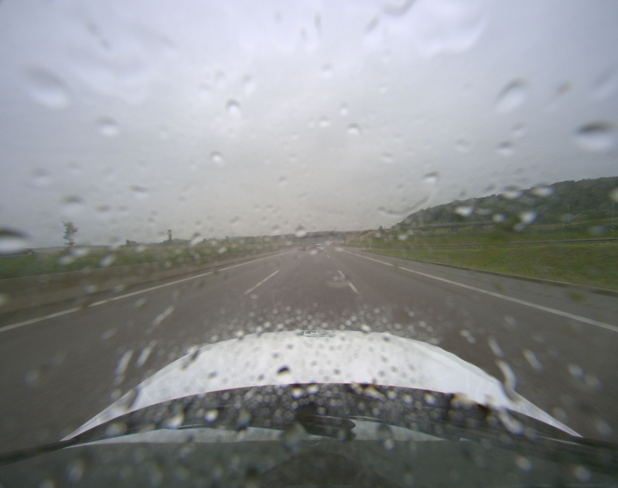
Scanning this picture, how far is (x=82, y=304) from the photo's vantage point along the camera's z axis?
6.05 metres

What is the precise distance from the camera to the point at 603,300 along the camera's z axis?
5815 millimetres

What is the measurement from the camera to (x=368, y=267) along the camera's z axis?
14.1 m

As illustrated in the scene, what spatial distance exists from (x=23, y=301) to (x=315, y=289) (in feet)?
24.5

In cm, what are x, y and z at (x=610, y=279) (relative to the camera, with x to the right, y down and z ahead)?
(1093, 132, 852)

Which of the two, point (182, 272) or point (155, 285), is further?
point (182, 272)

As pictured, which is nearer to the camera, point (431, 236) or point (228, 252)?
point (228, 252)

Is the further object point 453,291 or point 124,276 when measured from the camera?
point 124,276

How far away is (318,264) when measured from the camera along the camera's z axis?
17.1 meters

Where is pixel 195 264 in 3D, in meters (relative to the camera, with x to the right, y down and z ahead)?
(-7.01, 1.27, 13.73)

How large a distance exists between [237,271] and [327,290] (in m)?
7.74

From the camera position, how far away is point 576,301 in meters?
5.73

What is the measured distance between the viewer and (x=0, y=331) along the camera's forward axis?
4.28 meters

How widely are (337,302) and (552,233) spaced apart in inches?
1251

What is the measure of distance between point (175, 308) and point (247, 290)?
2.54 meters

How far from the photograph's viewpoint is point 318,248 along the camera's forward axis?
4109cm

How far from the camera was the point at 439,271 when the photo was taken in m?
12.0

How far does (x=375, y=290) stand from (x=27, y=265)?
9837 mm

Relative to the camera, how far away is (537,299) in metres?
5.90

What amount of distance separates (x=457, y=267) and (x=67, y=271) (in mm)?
17623

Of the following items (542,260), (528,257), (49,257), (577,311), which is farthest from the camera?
(528,257)

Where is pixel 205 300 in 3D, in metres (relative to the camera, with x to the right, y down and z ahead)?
(-3.00, 1.59, 6.44)

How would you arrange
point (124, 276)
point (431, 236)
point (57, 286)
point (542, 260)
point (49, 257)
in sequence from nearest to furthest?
point (57, 286) → point (49, 257) → point (124, 276) → point (542, 260) → point (431, 236)
